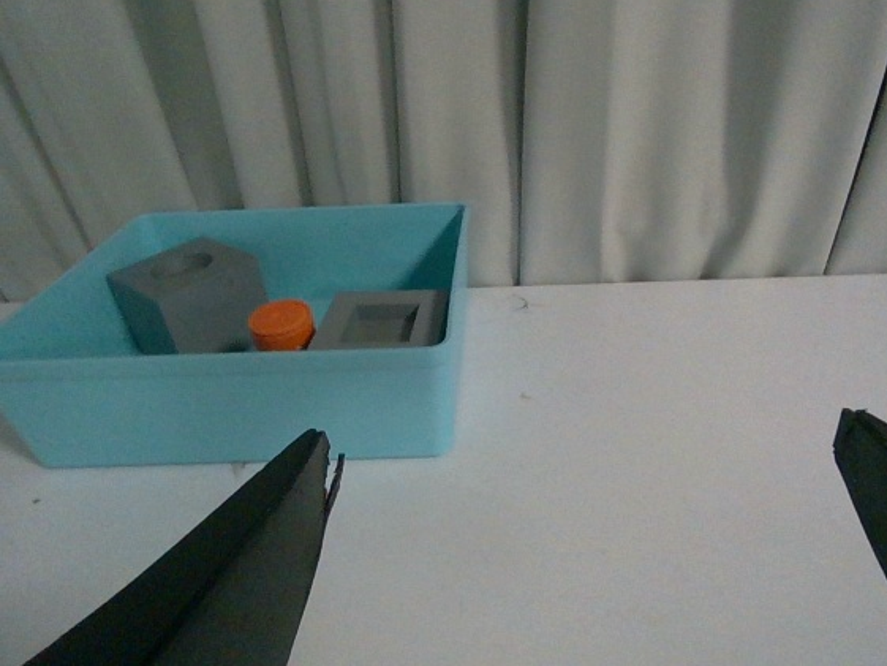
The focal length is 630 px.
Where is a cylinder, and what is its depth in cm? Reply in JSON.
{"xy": [279, 325], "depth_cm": 45.2}
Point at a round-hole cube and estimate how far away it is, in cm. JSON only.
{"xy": [187, 291], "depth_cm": 49.8}
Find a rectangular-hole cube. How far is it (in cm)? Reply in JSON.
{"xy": [378, 320], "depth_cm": 46.8}
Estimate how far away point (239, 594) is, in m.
0.073
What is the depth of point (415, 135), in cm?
55.2
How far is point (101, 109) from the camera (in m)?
0.537
